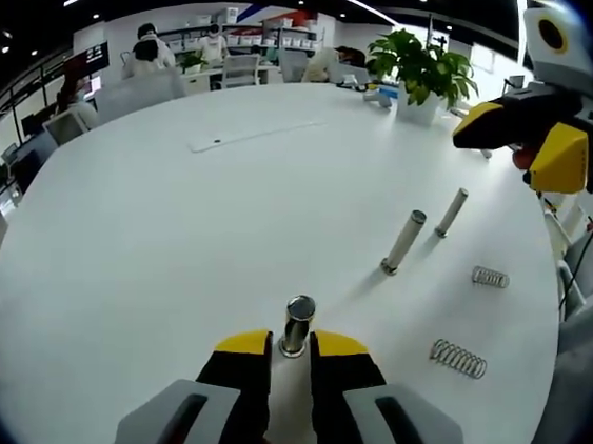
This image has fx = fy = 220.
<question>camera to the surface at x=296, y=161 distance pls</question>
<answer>I'd say 30.0cm.</answer>
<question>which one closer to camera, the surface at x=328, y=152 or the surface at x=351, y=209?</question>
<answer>That's the surface at x=351, y=209.</answer>
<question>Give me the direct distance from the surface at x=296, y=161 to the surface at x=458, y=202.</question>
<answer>Around 21.2cm.</answer>
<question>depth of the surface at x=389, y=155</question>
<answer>I'd say 35.6cm.</answer>
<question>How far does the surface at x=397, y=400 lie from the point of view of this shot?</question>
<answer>Somewhere near 4.9cm.</answer>
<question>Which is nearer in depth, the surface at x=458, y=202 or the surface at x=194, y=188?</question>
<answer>The surface at x=458, y=202, by the look of it.</answer>
